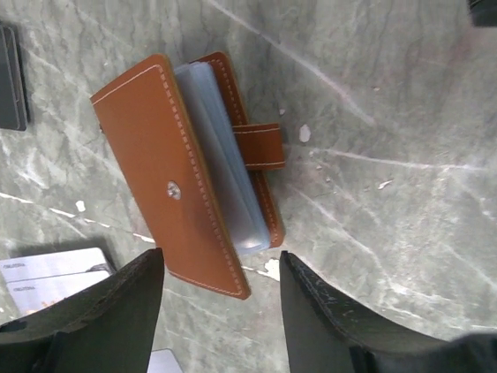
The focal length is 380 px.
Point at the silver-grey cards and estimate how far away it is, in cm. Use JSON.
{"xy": [53, 270], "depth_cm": 24.8}
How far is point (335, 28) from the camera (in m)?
0.167
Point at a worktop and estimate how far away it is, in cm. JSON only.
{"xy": [436, 177], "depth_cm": 18.1}
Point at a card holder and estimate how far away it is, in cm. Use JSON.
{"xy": [172, 168], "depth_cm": 16.0}
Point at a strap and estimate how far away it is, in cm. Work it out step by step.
Position in the image: (260, 146)
Edge pixels: (256, 124), (261, 170)
Apparent size = sqrt((261 - 256)^2 + (170 - 124)^2) = 46 px
Real size ≈ 2.2 cm
Depth = focal length * real size / apparent size = 380 * 2.2 / 46 = 18.2 cm
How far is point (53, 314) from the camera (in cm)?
8.3
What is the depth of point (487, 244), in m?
0.188
